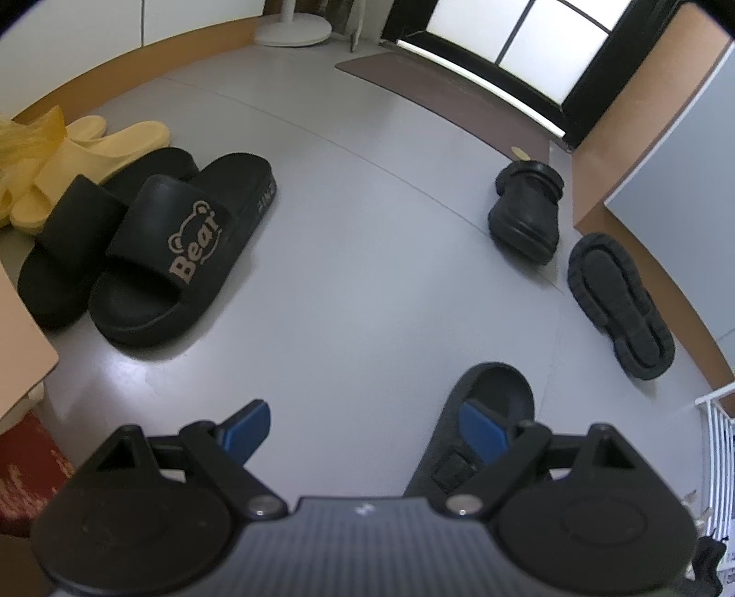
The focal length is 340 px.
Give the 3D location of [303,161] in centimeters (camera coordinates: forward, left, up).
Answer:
(45.0, 8.9, 23.2)

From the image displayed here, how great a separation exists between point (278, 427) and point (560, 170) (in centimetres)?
90.6

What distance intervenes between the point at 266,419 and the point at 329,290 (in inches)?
9.46

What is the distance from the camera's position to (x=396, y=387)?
0.329 metres

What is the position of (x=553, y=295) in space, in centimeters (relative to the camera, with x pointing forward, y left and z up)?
(46.9, -29.2, 4.2)

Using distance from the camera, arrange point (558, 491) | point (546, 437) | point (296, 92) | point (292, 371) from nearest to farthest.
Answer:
point (558, 491) < point (546, 437) < point (292, 371) < point (296, 92)

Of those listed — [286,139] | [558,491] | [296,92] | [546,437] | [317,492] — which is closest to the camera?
[558,491]

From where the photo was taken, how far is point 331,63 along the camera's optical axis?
67.6 centimetres

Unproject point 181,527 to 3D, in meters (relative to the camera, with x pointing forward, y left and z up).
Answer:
(0.049, 0.035, -0.039)

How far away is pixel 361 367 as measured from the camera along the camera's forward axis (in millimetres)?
329

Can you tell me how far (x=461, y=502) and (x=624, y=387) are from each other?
1.823 feet

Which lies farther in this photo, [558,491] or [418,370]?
[418,370]

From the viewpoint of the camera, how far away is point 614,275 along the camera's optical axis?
42.1 cm

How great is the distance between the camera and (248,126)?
18.28 inches

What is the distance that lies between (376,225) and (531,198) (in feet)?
0.787

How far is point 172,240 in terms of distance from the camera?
0.253 m

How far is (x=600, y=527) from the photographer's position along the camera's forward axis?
44mm

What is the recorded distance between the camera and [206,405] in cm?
26.9

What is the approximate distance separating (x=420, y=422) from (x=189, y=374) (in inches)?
8.78

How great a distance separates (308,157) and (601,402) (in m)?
0.565

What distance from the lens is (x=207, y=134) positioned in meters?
0.432

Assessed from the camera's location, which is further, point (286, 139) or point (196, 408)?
point (286, 139)

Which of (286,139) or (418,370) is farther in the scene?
(286,139)
